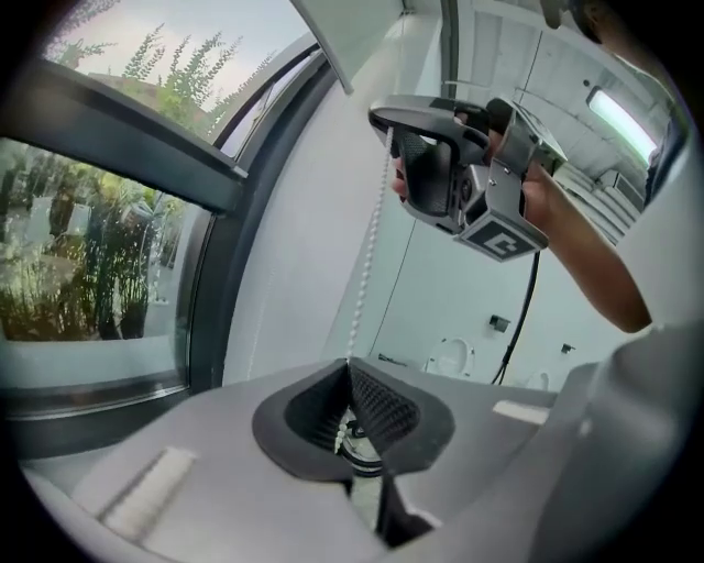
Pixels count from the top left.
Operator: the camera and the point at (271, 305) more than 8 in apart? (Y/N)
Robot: Y
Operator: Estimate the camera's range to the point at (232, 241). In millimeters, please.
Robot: 290 mm
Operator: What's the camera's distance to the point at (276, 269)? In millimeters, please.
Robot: 288 mm
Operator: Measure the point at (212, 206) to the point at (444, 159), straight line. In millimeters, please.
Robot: 379 mm
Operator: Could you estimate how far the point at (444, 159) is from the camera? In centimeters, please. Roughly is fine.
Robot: 13 cm
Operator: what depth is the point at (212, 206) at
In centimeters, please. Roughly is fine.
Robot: 25 cm
